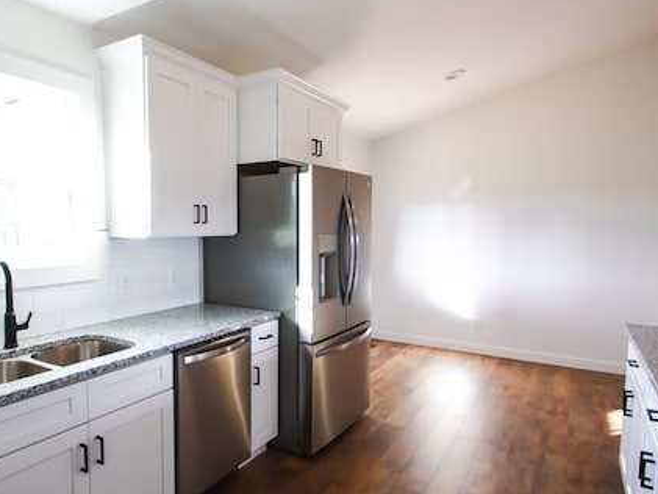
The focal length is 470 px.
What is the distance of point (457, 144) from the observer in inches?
207

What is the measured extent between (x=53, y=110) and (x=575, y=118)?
4520 millimetres

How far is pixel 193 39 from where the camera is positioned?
2.70 metres

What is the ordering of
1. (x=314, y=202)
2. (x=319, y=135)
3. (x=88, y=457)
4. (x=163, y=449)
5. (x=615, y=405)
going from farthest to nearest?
(x=615, y=405), (x=319, y=135), (x=314, y=202), (x=163, y=449), (x=88, y=457)

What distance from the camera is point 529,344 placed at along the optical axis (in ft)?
16.6

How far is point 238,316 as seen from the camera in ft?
8.68

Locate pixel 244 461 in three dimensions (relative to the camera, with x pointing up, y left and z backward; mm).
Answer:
(-1213, 480, -2546)

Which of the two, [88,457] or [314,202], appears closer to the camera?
[88,457]

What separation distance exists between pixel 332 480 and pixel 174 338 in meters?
1.25

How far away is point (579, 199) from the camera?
481 cm

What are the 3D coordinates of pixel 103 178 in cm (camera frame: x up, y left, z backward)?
(36, 121, -238)

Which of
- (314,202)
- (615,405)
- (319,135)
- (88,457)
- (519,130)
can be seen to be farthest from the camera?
(519,130)

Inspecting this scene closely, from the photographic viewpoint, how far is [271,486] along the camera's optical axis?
2467mm

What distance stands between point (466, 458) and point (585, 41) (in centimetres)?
345

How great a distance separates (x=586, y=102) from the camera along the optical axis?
15.7 ft

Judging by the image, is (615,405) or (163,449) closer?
(163,449)

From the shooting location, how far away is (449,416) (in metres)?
3.56

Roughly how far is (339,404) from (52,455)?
1888 millimetres

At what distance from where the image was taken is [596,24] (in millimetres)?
3905

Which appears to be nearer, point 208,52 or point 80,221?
point 80,221

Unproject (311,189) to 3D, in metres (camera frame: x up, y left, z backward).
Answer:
(0.33, 0.11, -2.71)

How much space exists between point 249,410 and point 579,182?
3908mm

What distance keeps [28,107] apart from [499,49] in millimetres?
3366
